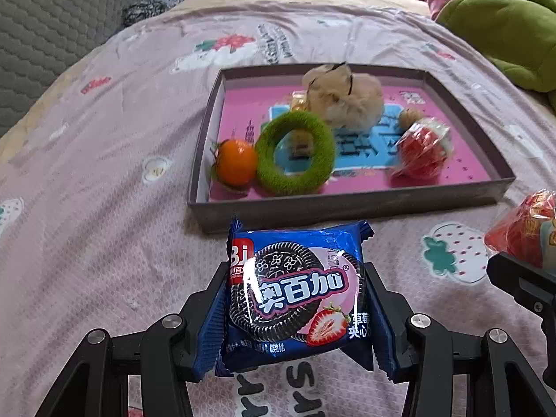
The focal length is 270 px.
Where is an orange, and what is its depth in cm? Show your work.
Pixel: (236, 162)
Opposite edges: (233, 188), (237, 139)
Span in the image = √((237 - 233)² + (188 - 139)²) = 49 px
Actual span ≈ 4.0 cm
Depth = focal length × actual span / span in the image = 270 × 4.0 / 49 = 22.0 cm
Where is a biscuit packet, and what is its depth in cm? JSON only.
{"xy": [295, 292], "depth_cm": 9.6}
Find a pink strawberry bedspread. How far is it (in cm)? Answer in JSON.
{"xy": [83, 160], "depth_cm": 24.2}
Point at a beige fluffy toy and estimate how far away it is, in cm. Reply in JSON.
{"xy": [346, 98], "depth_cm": 23.3}
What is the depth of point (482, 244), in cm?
19.0
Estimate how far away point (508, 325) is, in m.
0.140
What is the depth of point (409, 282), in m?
0.170
